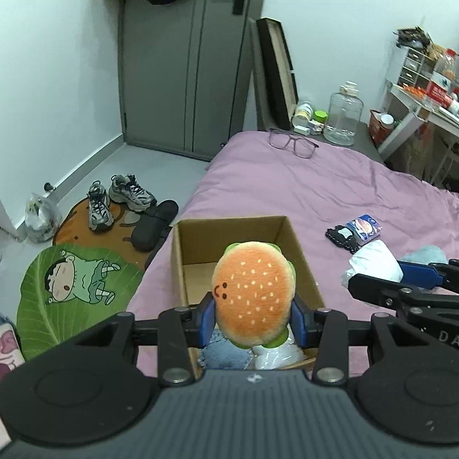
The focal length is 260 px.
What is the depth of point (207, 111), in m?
1.268
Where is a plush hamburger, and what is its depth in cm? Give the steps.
Location: (253, 281)
Edge pixels: (253, 242), (253, 345)
Span in the image = 345 - 242 = 103 px
True span ≈ 5.5 cm
Depth = focal length · true span / span in the image = 260 · 5.5 / 103 = 13.9 cm
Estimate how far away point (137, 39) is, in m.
1.017
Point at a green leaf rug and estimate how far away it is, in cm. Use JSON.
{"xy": [72, 287], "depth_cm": 78.9}
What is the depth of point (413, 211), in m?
0.590
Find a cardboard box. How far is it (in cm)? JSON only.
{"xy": [200, 243], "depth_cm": 36.8}
